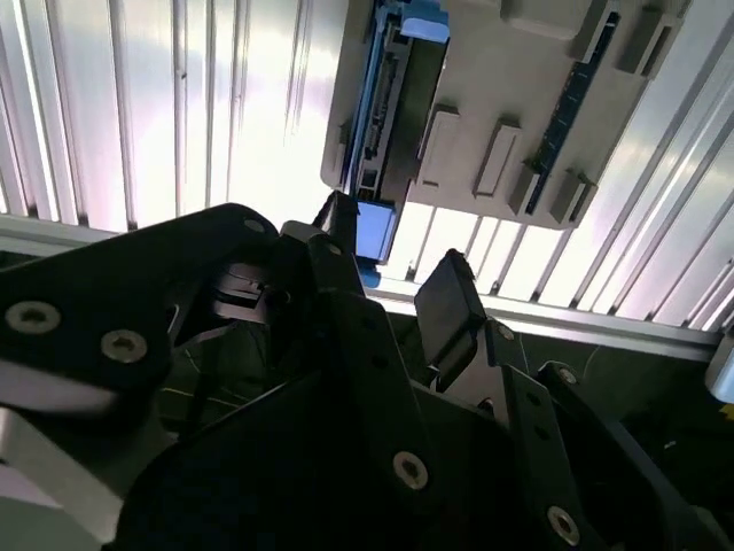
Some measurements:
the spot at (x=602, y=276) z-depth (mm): 408
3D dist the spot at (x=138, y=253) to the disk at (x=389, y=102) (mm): 120
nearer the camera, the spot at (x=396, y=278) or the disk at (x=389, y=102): disk at (x=389, y=102)
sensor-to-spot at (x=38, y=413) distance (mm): 62
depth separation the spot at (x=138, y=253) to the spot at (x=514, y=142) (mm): 237
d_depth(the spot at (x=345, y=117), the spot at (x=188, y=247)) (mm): 231
